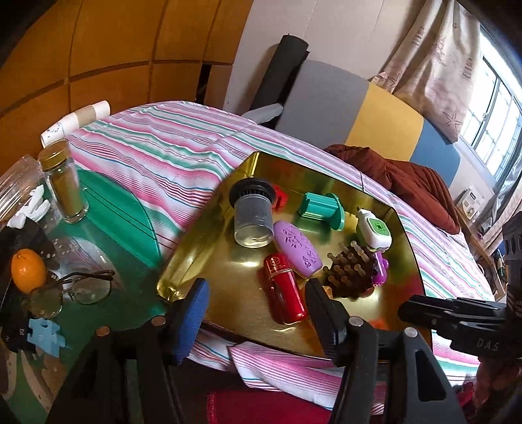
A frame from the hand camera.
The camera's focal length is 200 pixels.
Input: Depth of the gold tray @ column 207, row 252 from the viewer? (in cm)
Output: 21.0 centimeters.
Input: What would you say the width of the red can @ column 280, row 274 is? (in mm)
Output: 25 millimeters.
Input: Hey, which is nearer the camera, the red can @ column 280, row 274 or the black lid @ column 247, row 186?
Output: The red can.
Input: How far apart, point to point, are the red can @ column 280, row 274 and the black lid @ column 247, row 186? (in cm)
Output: 10.4 centimeters.
